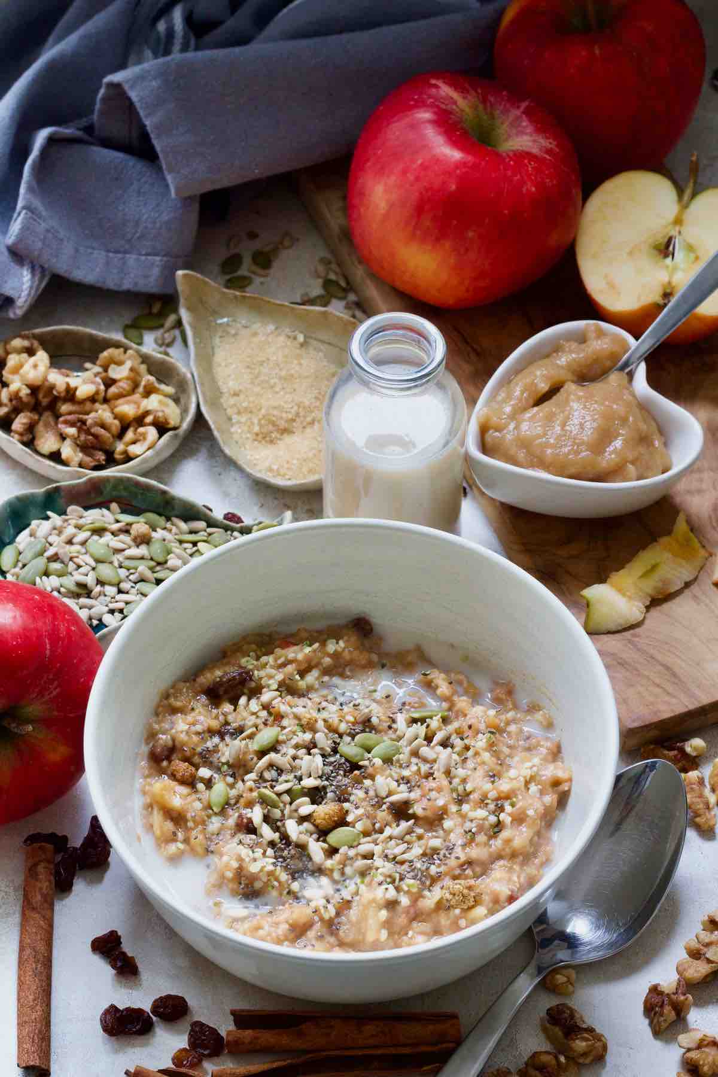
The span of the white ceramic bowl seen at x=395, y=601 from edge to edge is 6 inches.
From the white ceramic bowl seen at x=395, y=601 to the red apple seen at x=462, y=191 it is 6 inches.
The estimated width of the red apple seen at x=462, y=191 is 3 inches.
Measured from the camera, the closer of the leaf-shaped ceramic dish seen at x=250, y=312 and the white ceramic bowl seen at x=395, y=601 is the white ceramic bowl.
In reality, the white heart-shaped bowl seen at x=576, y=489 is 3 inches wide.
